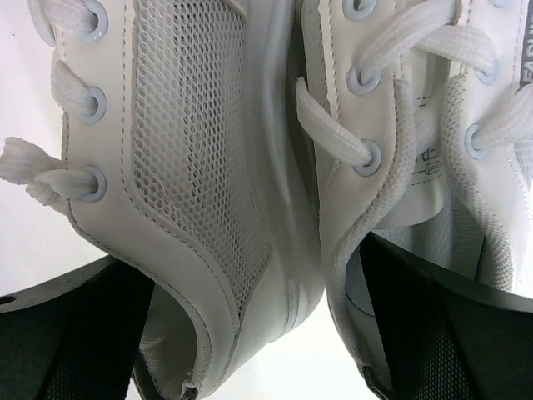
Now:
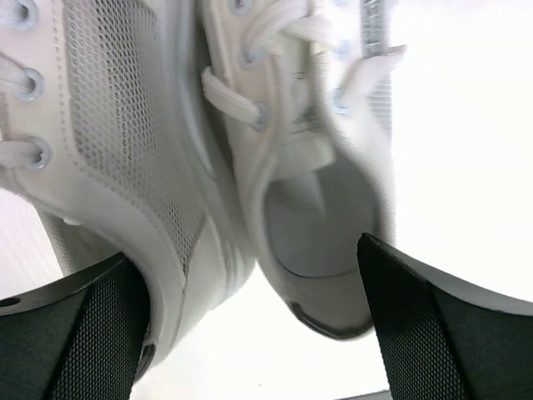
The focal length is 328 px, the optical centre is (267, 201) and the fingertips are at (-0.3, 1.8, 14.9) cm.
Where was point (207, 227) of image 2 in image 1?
[272, 263]
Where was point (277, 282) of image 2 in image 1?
[350, 343]
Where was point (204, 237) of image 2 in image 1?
[267, 275]
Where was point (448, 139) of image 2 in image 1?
out of view
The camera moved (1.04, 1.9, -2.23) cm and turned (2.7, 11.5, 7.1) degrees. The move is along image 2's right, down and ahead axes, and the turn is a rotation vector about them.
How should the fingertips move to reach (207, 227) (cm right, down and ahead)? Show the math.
In image 1: (272, 263)
Lens distortion: small
Without the rotation = (272, 263) rotated by (-2.7, -11.5, -7.1) degrees = (214, 283)
Parallax in y = 283 − 227 = 56 px
Pixels from centre = 283 − 201 = 82 px
Depth = (focal length × move down − pixels from centre × move ahead) / parallax = (328 × 1.9 − 82 × (-2.23)) / 56 = (623.2 − (-182.86)) / 56 = 806.06 / 56 = 14.4 cm
Right of the camera = (x − centre x) × depth / focal length = (207 − 267) × 14.4 / 328 = -2.6 cm
Down from the camera = (y − centre y) × depth / focal length = (227 − 201) × 14.4 / 328 = 1.1 cm
From the fingertips = (right, down, depth) − fingertips = (-2.6, 1.1, 14.4) − (-0.3, 1.8, 14.9) = (-2.3, -0.7, -0.5) cm
Would closing now pinch that exact spot? maybe
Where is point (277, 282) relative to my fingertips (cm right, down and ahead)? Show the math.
In image 1: (350, 343)
Lens distortion: small
Without the rotation = (350, 343) rotated by (-2.7, -11.5, -7.1) degrees = (301, 349)
Parallax in y = 349 − 282 = 67 px
Pixels from centre = 349 − 201 = 148 px
Depth = (focal length × move down − pixels from centre × move ahead) / parallax = (328 × 1.9 − 148 × (-2.23)) / 67 = (623.2 − (-330.04)) / 67 = 953.24 / 67 = 14.2 cm
Right of the camera = (x − centre x) × depth / focal length = (277 − 267) × 14.2 / 328 = 0.4 cm
Down from the camera = (y − centre y) × depth / focal length = (282 − 201) × 14.2 / 328 = 3.5 cm
From the fingertips = (right, down, depth) − fingertips = (0.4, 3.5, 14.2) − (-0.3, 1.8, 14.9) = (0.7, 1.7, -0.7) cm
Would closing now pinch that exact spot? yes
